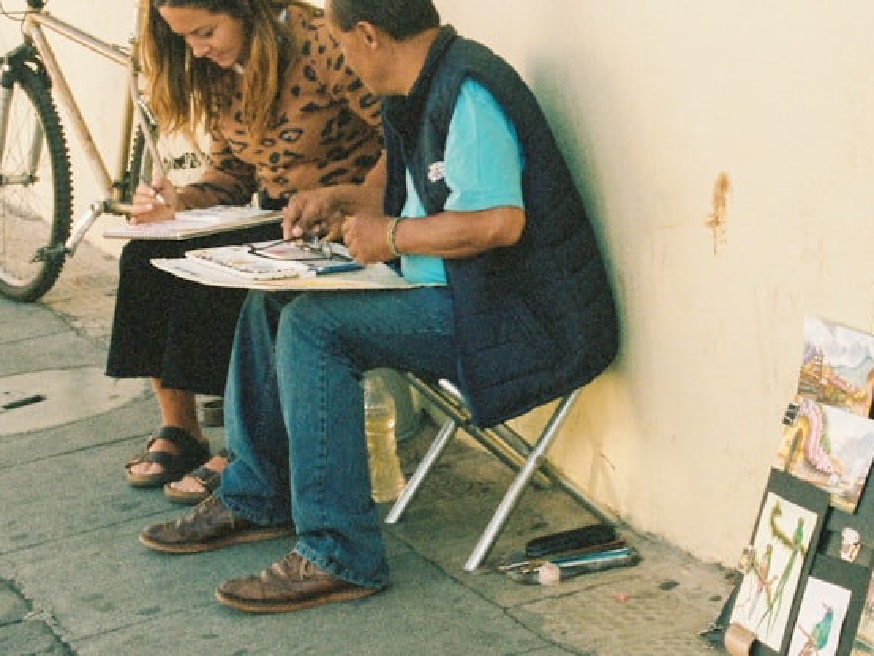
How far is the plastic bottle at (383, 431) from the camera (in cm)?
511.7
